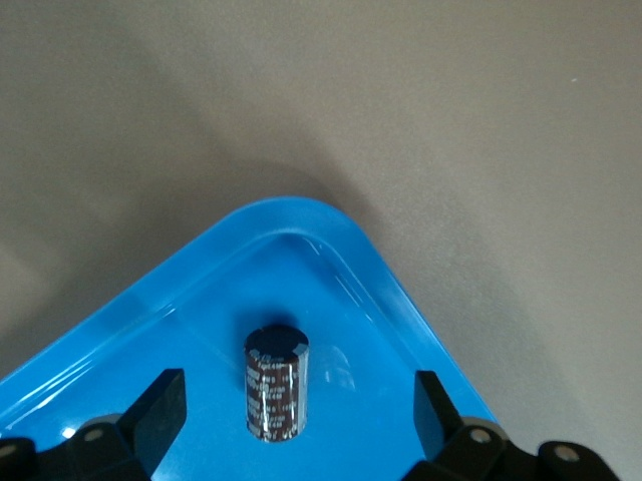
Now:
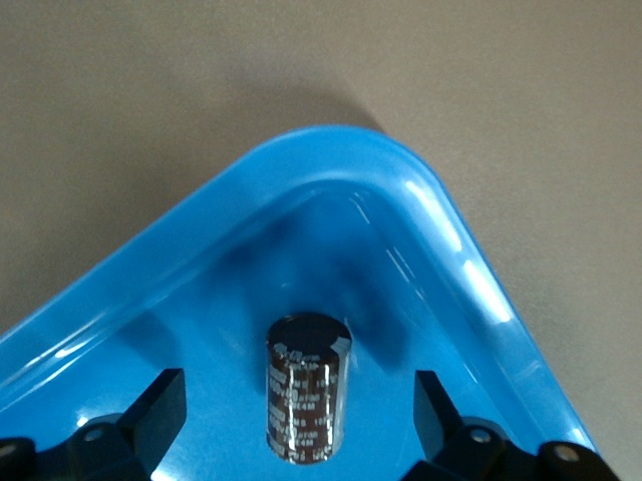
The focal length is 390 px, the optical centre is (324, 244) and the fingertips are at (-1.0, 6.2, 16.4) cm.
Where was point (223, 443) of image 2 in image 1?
[211, 432]
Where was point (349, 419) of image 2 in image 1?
[311, 407]
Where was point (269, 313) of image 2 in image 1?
[246, 326]
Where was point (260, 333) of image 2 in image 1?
[239, 342]
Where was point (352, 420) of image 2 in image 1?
[314, 407]
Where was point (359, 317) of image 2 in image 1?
[316, 328]
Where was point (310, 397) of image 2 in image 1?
[278, 389]
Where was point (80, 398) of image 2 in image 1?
[81, 408]
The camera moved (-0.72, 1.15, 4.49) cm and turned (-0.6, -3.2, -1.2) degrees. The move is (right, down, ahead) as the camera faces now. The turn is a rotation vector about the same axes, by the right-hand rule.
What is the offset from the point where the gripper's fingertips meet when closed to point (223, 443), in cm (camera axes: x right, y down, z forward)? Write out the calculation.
Match in image 1: (211, 432)
Lens distortion: small
With the camera's turn undone = (211, 432) rotated by (0.6, 3.2, 1.2) degrees = (231, 422)
Disparity in y = 422 - 443 = -21 px
Pixels from centre = 422 - 244 = 178 px
Depth = (focal length * move down - pixels from centre * move ahead) / disparity = (390 * 1.15 - 178 * 4.49) / (-21) = (448.5 - 799.22) / (-21) = -350.72 / (-21) = 16.7 cm
Right of the camera = (x - centre x) * depth / focal length = (223 - 324) * 16.7 / 390 = -4.3 cm
Down from the camera = (y - centre y) * depth / focal length = (443 - 244) * 16.7 / 390 = 8.5 cm
Offset = (right, down, depth) - fingertips = (-4.3, 8.5, 16.7) - (-1.0, 6.2, 16.4) = (-3.3, 2.3, 0.3) cm
Would the fingertips close on that exact spot? no
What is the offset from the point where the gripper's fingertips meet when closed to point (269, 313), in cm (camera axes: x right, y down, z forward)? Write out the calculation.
Match in image 1: (246, 326)
Lens distortion: small
With the camera's turn undone = (246, 326) rotated by (0.6, 3.2, 1.2) degrees = (267, 320)
Disparity in y = 320 - 313 = 7 px, too small to triangulate
Depth by eye ~ 14.7 cm
Right of the camera = (x - centre x) * depth / focal length = (269 - 324) * 14.7 / 390 = -2.1 cm
Down from the camera = (y - centre y) * depth / focal length = (313 - 244) * 14.7 / 390 = 2.6 cm
Offset = (right, down, depth) - fingertips = (-2.1, 2.6, 14.7) - (-1.0, 6.2, 16.4) = (-1.1, -3.6, -1.7) cm
Would the fingertips close on that exact spot? no
